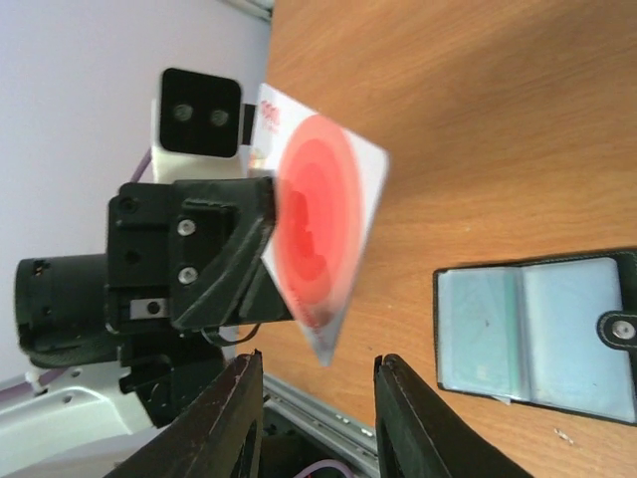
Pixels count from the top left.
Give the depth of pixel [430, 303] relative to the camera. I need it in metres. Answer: Somewhere near 0.361 m.
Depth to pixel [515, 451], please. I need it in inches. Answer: It's about 11.1 in away.
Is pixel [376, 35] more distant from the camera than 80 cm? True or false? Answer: False
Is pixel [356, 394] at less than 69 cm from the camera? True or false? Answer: True
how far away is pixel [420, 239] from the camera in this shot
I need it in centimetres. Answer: Roughly 38.1 cm from the viewpoint.
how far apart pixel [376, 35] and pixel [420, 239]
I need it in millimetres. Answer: Approximately 272 mm.
